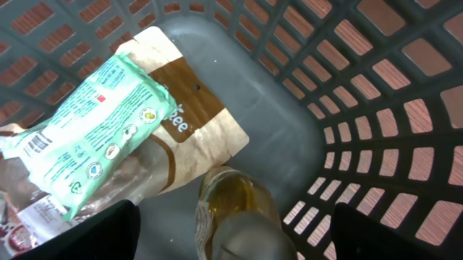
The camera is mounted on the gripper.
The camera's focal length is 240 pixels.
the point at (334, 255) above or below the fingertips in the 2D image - below
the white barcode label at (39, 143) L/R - left
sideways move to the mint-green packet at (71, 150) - 12.0 centimeters left
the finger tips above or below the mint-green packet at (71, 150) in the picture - below
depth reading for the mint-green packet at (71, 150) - 17.5 centimeters
